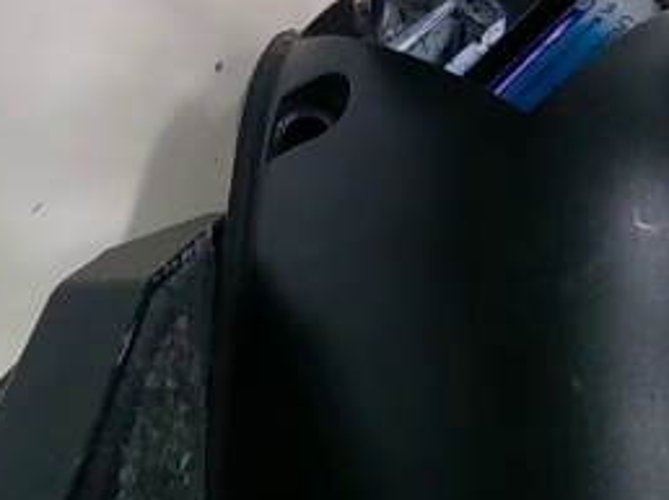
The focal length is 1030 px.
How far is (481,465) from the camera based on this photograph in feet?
0.254

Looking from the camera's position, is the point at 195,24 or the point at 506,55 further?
the point at 195,24

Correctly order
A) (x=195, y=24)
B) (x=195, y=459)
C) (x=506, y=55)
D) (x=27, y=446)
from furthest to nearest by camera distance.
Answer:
1. (x=195, y=24)
2. (x=506, y=55)
3. (x=195, y=459)
4. (x=27, y=446)

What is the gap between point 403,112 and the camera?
93 millimetres

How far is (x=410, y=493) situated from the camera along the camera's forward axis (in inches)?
3.03

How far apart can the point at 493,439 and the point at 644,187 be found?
1.05 inches

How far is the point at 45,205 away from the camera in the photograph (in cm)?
12.6

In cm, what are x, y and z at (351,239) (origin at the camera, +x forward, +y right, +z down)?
(8.9, 0.2, -0.1)

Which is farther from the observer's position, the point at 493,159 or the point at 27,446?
the point at 493,159

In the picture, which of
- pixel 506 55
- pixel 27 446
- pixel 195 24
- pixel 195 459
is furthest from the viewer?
pixel 195 24

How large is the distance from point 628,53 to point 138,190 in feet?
0.202

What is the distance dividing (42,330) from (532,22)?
61 mm

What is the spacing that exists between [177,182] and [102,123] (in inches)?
0.56

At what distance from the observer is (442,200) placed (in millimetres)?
88

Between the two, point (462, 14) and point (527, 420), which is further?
point (462, 14)

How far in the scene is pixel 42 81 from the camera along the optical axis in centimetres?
13.6

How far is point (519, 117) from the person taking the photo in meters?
0.092

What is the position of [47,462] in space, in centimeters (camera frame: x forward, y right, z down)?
(6.1, -1.6, 1.2)

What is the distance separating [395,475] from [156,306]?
0.021 m

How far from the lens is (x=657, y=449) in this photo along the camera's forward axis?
0.254 feet

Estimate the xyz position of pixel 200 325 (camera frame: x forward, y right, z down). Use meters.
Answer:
(0.087, -0.011, 0.006)

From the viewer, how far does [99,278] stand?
7.8cm

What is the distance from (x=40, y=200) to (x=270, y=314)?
5.0 centimetres
